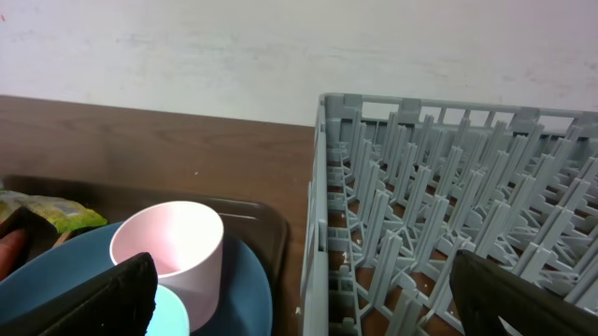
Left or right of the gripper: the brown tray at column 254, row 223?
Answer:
Left.
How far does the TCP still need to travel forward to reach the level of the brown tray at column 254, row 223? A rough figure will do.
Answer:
22 centimeters.
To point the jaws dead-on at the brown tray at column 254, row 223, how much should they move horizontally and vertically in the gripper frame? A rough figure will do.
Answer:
Left 5 centimeters / down 14 centimeters.
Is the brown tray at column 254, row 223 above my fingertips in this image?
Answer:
Yes.
